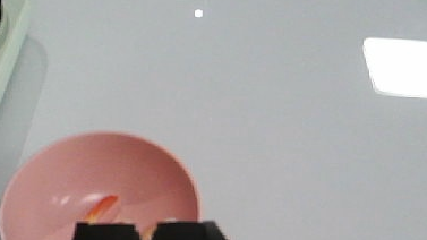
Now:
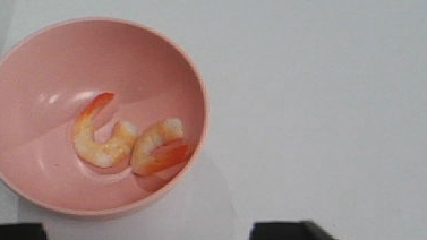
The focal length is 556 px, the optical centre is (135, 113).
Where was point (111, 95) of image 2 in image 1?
[115, 198]
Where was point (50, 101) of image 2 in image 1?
[61, 203]
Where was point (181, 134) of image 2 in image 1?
hidden
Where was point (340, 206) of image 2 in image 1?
out of view
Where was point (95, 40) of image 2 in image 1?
[101, 149]
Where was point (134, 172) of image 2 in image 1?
out of view
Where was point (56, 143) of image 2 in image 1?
out of view
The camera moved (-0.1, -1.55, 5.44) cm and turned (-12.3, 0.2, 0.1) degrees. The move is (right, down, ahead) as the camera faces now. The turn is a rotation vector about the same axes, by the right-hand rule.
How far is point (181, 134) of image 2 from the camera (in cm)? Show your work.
In image 1: hidden, so can't triangulate
Depth by eye ≈ 35.1 cm
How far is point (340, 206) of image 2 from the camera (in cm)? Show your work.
In image 1: out of view, so can't triangulate
Depth by eye ≈ 36.0 cm
